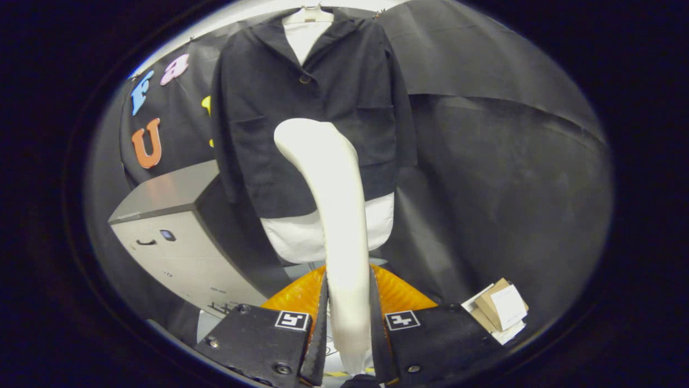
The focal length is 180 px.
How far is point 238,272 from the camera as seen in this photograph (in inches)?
13.39

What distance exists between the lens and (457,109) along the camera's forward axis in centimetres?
41.8

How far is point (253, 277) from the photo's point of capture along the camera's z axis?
1.326 feet

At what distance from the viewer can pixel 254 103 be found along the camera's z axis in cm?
26.4

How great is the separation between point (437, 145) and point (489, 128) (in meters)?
0.231

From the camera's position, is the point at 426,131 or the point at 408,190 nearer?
the point at 426,131

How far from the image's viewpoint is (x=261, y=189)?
339mm

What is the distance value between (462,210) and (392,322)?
0.648 metres

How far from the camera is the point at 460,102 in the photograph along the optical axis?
0.390 m

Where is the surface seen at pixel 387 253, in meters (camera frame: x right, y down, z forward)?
(0.297, 0.480, 1.161)

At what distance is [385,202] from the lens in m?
0.428

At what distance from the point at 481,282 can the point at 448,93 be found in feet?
2.857

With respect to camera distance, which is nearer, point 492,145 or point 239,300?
point 492,145

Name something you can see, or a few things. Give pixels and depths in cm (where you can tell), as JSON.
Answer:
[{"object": "grey cabinet", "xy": [176, 232]}, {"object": "garment steamer", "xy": [336, 215]}, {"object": "dark jacket", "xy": [311, 101], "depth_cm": 29.6}, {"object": "hanger", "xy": [308, 15]}, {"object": "white shirt", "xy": [303, 237], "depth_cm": 41.0}]

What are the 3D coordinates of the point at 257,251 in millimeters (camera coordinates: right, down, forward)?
(-279, 209, 495)

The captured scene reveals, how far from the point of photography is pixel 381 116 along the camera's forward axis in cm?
34.4

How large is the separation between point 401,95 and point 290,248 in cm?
51.9

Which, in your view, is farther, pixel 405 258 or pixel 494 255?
pixel 405 258
